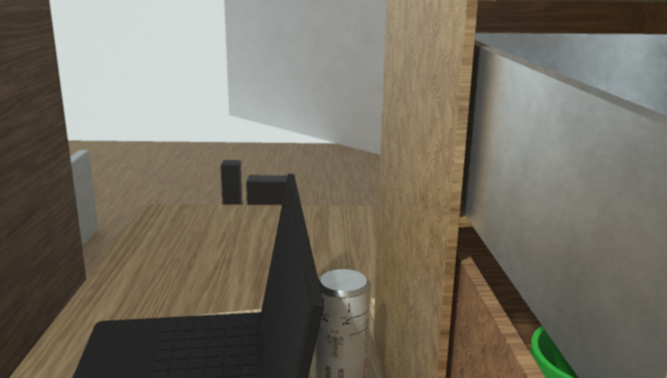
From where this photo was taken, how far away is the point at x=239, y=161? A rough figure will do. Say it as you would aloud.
Two thousand three hundred twenty-eight millimetres.
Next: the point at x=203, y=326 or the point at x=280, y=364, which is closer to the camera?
The point at x=280, y=364.
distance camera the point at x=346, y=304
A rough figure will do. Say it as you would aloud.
Five hundred eighty-five millimetres.
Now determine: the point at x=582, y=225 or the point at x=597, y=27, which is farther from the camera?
The point at x=597, y=27.
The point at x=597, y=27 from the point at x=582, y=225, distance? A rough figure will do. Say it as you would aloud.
Four hundred ninety-six millimetres.
